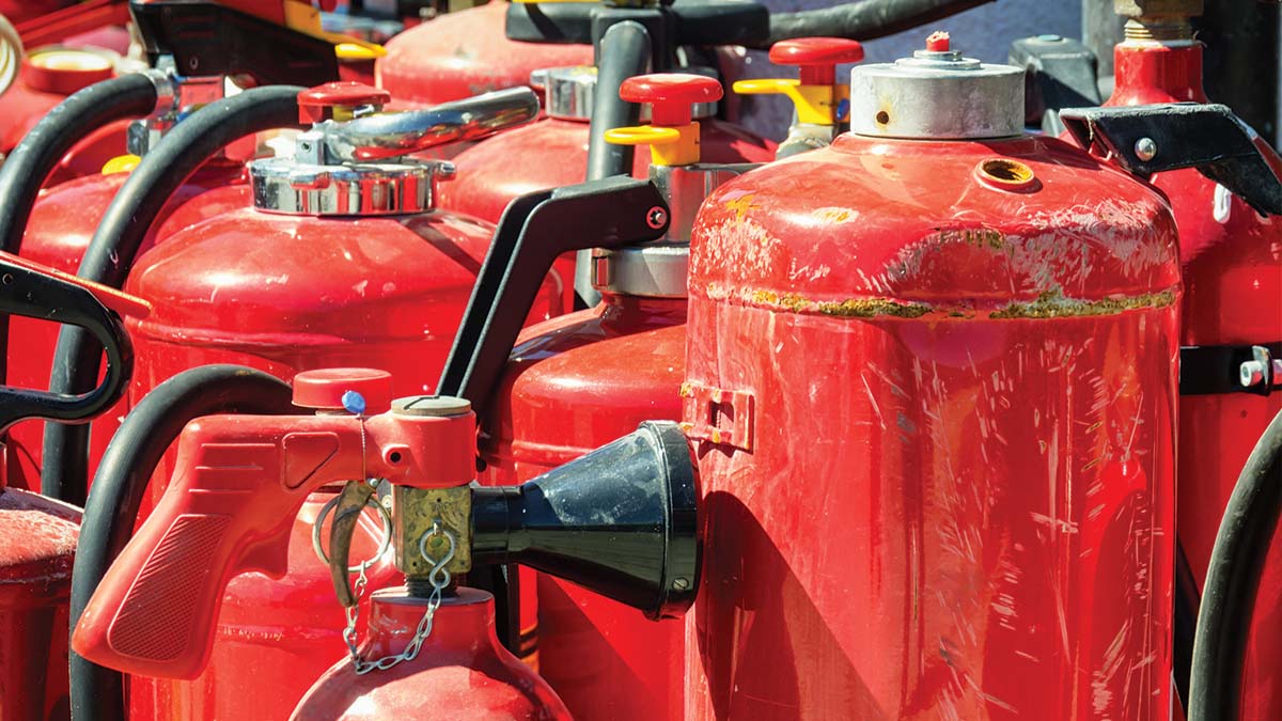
**What's the camera depth reading for the silver metal cap @ x=344, y=186 (metres)? No need to be exact. Reply in plain English.**
The silver metal cap @ x=344, y=186 has a depth from the camera of 1.5 meters.

**What's the camera depth reading for the black rubber hose @ x=128, y=243 (metres)? No need to be exact. Reply in plain English.**
The black rubber hose @ x=128, y=243 has a depth from the camera of 1.6 meters.

**What's the camera depth reading for the black plastic nozzle @ x=605, y=521 (metres)? No need to be exact. Reply in plain English.**
The black plastic nozzle @ x=605, y=521 has a depth from the camera of 1.2 meters.

**What's the camera depth reading for the black handle grip @ x=533, y=261 (metres)? No need to be exact. Reply in plain English.**
The black handle grip @ x=533, y=261 has a depth from the camera of 1.4 meters.

**What's the camera depth reading for the metal chain @ x=423, y=623 (metres)? No need to be exact. Reply in plain English.**
The metal chain @ x=423, y=623 has a depth from the camera of 1.2 meters.

**What's the camera depth reading for pixel x=1104, y=504 (metres)? No need to be exact. Reply in plain English.**
Pixel x=1104, y=504 has a depth from the camera of 1.2 meters.

